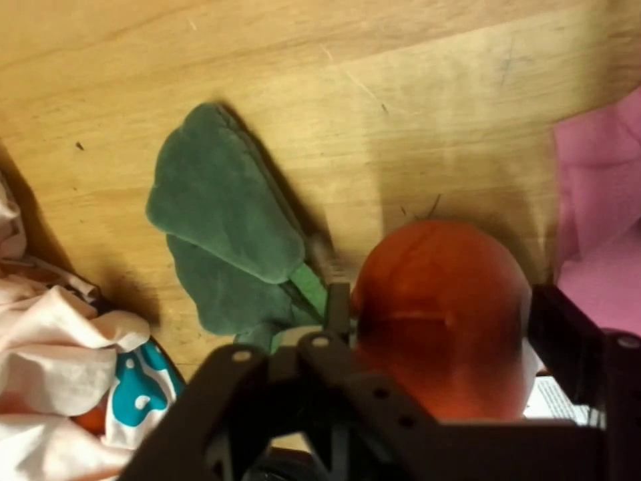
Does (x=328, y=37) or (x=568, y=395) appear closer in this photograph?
(x=568, y=395)

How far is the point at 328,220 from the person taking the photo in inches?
8.49

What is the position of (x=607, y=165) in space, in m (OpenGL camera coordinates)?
(0.092, 0.024, -0.151)

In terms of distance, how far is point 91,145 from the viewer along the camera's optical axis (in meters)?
0.248

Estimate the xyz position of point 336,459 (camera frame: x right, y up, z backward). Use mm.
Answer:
(4, -47, -104)

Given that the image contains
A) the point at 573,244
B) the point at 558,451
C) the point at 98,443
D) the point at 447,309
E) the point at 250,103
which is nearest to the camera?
the point at 558,451

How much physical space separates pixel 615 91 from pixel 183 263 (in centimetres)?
19.3

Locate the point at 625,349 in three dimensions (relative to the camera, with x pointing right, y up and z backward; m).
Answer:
(0.074, -0.027, -0.114)

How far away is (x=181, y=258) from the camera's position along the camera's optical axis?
0.241 metres

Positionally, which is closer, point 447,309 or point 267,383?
point 267,383

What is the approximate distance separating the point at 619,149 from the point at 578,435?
9.8cm

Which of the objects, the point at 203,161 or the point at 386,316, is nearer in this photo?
the point at 386,316

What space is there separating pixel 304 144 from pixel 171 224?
0.072m

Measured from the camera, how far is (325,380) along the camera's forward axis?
10.5 centimetres

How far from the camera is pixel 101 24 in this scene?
20.9cm

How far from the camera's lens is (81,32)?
0.706 feet

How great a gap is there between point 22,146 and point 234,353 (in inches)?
8.63

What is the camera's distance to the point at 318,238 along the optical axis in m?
0.223

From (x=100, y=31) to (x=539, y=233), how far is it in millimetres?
196

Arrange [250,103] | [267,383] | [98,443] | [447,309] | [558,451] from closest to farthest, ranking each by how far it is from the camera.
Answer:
[558,451]
[267,383]
[447,309]
[250,103]
[98,443]

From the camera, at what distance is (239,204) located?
0.208 metres

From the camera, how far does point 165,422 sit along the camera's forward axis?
95 millimetres

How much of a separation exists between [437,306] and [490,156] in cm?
6.2
